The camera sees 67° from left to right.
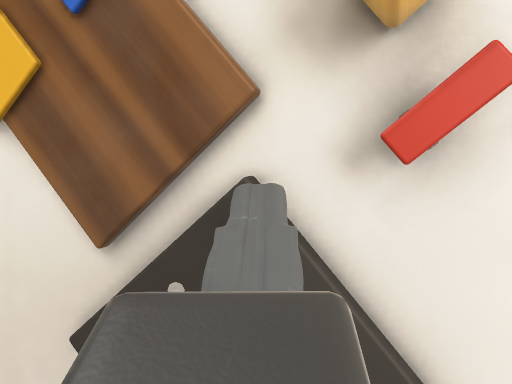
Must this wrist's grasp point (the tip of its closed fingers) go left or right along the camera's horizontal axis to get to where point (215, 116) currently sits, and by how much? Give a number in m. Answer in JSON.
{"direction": "left", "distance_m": 0.025}

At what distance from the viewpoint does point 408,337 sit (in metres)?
0.209

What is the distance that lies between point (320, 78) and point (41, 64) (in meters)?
0.182

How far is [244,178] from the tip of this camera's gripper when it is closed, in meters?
0.049

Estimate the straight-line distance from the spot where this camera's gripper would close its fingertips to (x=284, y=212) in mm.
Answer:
28

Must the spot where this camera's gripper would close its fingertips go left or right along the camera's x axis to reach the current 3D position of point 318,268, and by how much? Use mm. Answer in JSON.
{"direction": "right", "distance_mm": 31}

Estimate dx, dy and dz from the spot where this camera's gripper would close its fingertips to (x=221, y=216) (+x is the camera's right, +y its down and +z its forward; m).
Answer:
(-0.021, 0.010, 0.053)

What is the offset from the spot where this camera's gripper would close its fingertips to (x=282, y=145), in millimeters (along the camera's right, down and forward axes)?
(13, -30, 51)

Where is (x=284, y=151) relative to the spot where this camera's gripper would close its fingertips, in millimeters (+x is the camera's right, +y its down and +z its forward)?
(14, -27, 51)

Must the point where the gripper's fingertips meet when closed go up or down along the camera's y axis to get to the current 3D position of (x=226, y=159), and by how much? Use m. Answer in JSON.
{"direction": "up", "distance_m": 0.023}

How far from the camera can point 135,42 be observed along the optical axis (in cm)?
23.0

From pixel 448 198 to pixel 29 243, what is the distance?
0.941ft

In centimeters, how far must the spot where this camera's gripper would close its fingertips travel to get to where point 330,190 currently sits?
6.0

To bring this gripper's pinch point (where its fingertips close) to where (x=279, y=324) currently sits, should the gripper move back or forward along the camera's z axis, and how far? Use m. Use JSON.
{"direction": "back", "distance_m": 0.124}

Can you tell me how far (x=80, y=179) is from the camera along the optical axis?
255 millimetres

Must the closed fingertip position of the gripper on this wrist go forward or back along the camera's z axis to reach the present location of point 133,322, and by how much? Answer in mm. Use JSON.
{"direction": "back", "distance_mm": 123}

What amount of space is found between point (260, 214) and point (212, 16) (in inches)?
5.58

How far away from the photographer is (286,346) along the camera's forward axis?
0.041 m

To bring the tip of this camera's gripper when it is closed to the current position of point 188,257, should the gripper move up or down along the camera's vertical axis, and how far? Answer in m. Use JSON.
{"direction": "down", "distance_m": 0.035}

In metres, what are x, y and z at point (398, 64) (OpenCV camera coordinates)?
(0.072, -0.064, 0.195)
